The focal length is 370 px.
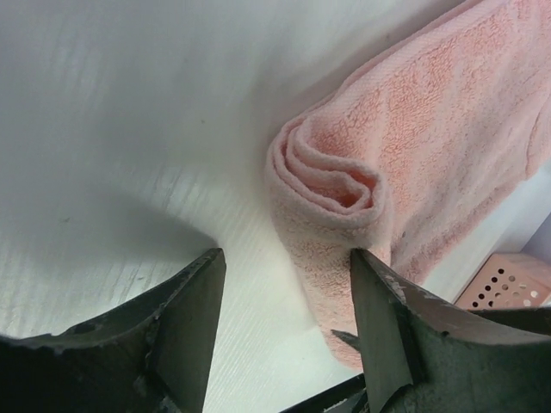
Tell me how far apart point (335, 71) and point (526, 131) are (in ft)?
0.59

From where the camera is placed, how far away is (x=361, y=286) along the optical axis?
0.400 feet

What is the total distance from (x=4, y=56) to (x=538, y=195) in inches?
22.58

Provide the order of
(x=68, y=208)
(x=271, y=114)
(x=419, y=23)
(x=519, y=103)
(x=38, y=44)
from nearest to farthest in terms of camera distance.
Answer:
(x=38, y=44)
(x=68, y=208)
(x=271, y=114)
(x=419, y=23)
(x=519, y=103)

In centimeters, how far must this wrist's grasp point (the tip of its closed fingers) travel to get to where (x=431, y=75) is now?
9.7

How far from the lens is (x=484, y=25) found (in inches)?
6.25

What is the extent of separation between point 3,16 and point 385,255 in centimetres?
14.5

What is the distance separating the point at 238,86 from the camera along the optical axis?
11.5 centimetres

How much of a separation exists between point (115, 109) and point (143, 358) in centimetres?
6.2

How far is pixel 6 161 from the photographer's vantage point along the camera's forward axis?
8.8 cm

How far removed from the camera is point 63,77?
0.282ft

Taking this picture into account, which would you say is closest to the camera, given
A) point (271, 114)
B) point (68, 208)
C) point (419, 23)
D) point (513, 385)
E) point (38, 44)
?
point (513, 385)

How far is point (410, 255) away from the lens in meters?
0.24

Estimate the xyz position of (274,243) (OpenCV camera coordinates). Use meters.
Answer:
(0.000, 0.017, 0.173)

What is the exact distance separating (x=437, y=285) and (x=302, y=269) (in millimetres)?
300

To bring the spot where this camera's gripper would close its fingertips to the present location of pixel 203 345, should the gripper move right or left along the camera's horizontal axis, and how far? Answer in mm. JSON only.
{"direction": "left", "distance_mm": 26}

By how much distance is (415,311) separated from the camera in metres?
0.08

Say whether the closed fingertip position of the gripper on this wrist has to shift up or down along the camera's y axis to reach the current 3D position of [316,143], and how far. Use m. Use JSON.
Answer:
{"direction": "up", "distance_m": 0.042}

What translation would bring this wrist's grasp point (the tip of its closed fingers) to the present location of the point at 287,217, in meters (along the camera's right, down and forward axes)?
(0.001, -0.015, -0.009)

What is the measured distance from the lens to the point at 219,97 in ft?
0.37

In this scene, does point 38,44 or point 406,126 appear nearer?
point 38,44

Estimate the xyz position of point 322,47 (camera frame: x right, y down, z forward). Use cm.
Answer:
(1.6, -5.4, 12.7)

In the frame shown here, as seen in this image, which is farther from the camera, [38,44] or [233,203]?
[233,203]

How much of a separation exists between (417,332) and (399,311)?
0.01 meters

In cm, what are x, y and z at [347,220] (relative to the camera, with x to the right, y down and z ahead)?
(2.6, 0.5, 13.2)

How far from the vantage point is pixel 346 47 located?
0.13m
